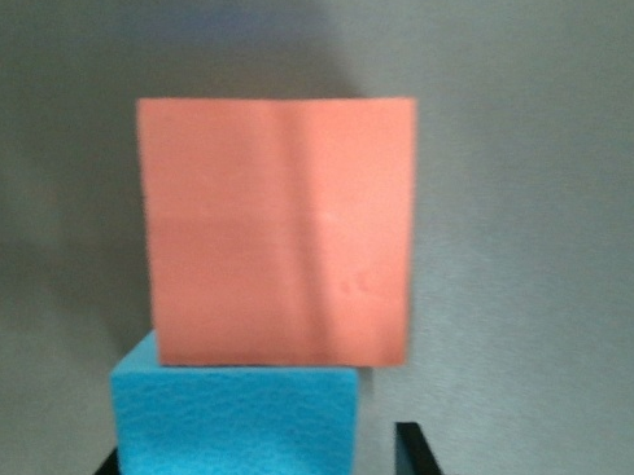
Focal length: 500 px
1. Work out how far the spot at column 523, row 471 is from the spot at column 224, row 47. Answer in cm. Roughly is fine.
18 centimetres
2. Which is further into the scene, the orange-red block at column 278, row 232 or the spot at column 368, row 400?
the spot at column 368, row 400
3. Where in the image do you see a blue block, and how far from the camera (in cm)?
column 235, row 461, 12 centimetres
4. What's the 3D distance the spot at column 422, row 23 to the spot at column 508, row 57? Answer in cm. Roughly is fine.
3 centimetres
